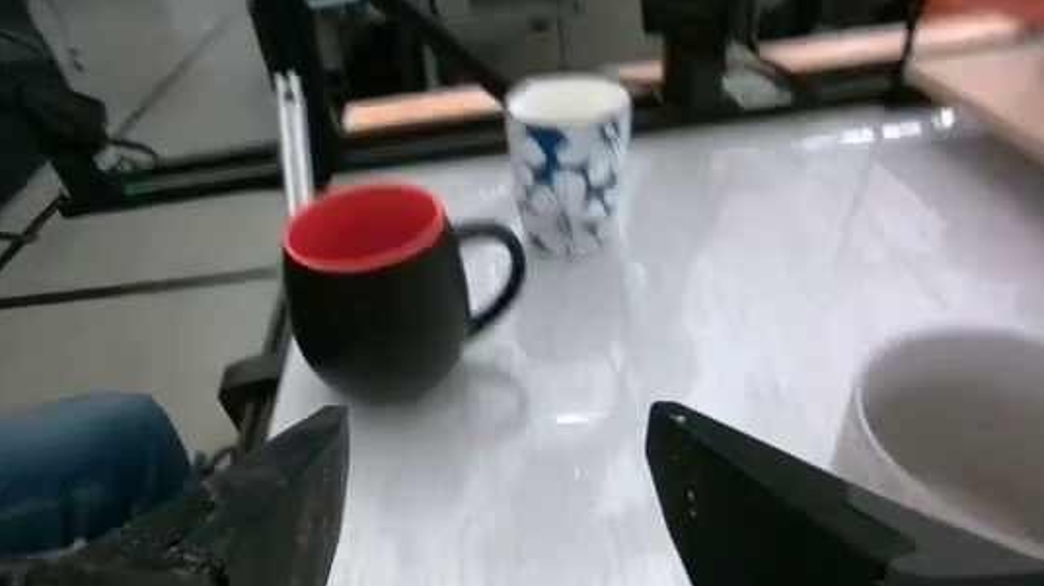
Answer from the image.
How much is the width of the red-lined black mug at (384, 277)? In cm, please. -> about 11.4 centimeters
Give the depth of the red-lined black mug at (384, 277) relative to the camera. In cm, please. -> about 30.0 centimeters
